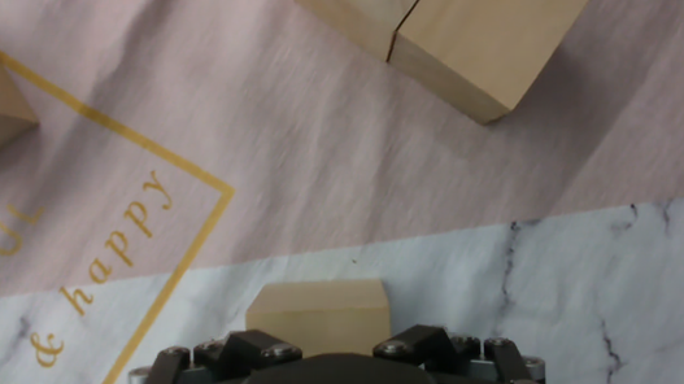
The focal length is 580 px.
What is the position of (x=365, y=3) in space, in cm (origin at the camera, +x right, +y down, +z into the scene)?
(1.0, -7.9, 24.4)

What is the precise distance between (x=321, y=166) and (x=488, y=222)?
9.1cm

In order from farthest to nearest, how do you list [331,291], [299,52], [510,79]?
[299,52] → [331,291] → [510,79]

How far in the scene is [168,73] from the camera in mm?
301

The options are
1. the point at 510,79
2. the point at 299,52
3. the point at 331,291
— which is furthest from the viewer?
the point at 299,52

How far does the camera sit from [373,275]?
0.993 ft

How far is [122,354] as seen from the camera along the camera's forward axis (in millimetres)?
302

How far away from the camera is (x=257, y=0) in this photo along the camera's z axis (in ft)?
0.987

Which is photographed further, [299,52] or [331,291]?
[299,52]

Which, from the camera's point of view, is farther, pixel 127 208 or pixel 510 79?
pixel 127 208

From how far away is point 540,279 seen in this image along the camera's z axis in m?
0.303

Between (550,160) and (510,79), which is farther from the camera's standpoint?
(550,160)

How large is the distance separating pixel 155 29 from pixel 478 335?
228 millimetres

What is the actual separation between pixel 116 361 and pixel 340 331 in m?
0.131

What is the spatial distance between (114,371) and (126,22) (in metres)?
0.178

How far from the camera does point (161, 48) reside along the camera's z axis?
0.301 meters

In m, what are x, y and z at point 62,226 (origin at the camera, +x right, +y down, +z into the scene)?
(-0.142, 0.017, 0.302)

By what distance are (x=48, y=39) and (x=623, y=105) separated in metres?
0.298

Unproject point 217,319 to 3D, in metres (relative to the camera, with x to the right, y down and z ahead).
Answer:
(-0.063, 0.065, 0.302)

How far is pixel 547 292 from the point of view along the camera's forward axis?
0.303m

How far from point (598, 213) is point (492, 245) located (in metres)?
0.058

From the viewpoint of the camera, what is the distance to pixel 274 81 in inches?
11.86

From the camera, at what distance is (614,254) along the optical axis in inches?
11.95
